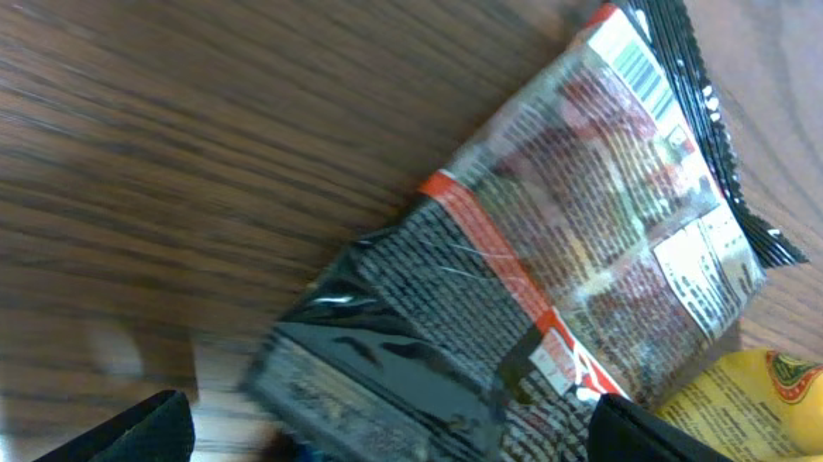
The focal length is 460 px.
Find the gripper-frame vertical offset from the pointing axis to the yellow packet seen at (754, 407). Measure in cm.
Go 2.2 centimetres down.
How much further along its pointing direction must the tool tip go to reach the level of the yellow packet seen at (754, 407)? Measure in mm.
Around 24 millimetres to go.
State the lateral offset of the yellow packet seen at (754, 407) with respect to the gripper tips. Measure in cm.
Probably 10.4 centimetres to the right.
